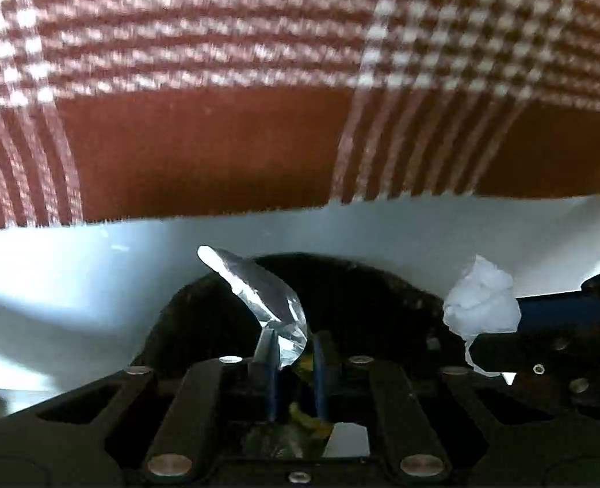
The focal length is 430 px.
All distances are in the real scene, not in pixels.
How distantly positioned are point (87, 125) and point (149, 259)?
0.184m

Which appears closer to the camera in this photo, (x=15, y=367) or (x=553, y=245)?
(x=553, y=245)

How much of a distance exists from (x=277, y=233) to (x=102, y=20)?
0.217 m

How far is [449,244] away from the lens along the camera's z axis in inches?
13.78

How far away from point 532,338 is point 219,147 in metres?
0.153

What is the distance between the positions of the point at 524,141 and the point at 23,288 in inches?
16.04

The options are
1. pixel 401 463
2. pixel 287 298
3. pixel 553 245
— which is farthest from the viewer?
pixel 553 245

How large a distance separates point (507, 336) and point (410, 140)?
0.101 m

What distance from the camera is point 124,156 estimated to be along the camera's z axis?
0.563 ft

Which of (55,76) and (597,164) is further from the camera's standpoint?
(597,164)

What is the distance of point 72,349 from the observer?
0.446 m

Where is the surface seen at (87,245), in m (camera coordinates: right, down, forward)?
(-0.163, 0.002, 0.302)

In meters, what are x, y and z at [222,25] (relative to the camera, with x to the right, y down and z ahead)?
(-0.027, -0.076, 0.134)

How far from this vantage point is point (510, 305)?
0.184 meters

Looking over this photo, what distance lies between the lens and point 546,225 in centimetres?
34.5

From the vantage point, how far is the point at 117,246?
30.6cm

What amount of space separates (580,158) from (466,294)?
117mm

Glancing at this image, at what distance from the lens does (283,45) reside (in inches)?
5.72

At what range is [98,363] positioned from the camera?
1.585 ft

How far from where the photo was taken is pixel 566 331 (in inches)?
5.53

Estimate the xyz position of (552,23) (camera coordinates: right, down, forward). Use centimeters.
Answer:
(10.7, -9.3, 14.2)

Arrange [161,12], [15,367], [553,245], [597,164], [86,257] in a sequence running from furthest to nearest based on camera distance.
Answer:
[15,367] → [553,245] → [86,257] → [597,164] → [161,12]
